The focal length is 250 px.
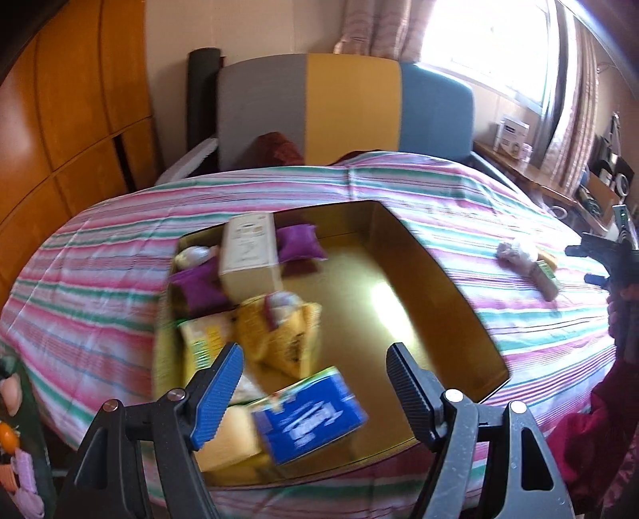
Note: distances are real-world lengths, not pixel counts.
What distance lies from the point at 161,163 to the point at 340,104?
107.0 cm

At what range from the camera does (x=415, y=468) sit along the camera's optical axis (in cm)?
14.8

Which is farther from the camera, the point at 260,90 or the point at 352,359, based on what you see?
the point at 260,90

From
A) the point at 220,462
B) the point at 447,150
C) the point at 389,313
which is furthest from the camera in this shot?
the point at 447,150

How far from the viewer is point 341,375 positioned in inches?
8.35

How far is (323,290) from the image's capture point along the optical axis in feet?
0.922

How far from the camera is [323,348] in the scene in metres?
0.231

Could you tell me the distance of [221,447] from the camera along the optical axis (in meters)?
0.117

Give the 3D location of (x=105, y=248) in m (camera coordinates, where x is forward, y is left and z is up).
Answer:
(0.348, 0.408, 0.057)

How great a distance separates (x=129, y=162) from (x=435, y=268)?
1301mm

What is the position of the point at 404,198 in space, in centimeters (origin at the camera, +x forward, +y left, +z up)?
(44.7, -17.9, 15.8)

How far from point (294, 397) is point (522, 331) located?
0.303 m

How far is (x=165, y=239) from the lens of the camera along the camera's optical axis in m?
0.356

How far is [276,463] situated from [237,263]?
0.179 m

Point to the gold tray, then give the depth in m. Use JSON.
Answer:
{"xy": [435, 280], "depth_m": 0.244}

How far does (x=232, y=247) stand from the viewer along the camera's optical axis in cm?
24.4

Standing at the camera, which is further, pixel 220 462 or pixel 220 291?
pixel 220 291

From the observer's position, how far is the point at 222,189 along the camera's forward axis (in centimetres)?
46.1
